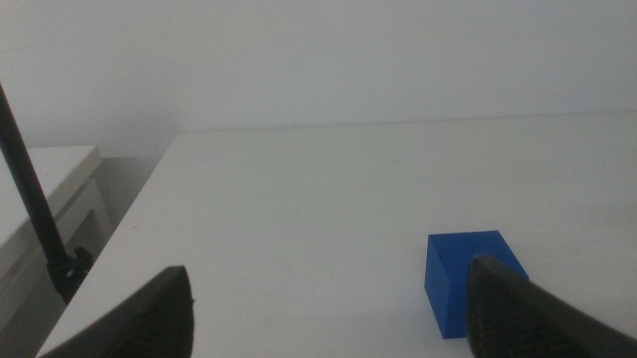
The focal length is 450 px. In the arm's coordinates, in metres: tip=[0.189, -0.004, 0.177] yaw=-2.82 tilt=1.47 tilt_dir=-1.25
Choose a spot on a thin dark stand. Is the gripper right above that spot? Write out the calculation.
Thin dark stand: at (35, 199)
Where the gripper would land: below the picture
Gap right in the picture ≈ -0.284 m
Gap up in the picture ≈ 0.293 m
Picture right, in the arm's axes = (cos(yaw), sin(yaw)) = (cos(-2.82), sin(-2.82)) = (-0.949, -0.316)
Picture up, in the arm's axes = (-sin(yaw), cos(yaw)) = (0.316, -0.949)
Move = gap right × picture right + gap up × picture up = -0.284 × (-0.949, -0.316) + 0.293 × (0.316, -0.949) = (0.362, -0.188) m
Goal = tip + move = (0.189, -0.004) + (0.362, -0.188) = (0.551, -0.192) m
Distance to move = √(0.362² + (-0.188)²) = 0.408 m
Lined up (within 0.02 m)? 0.408 ≥ 0.02, so no
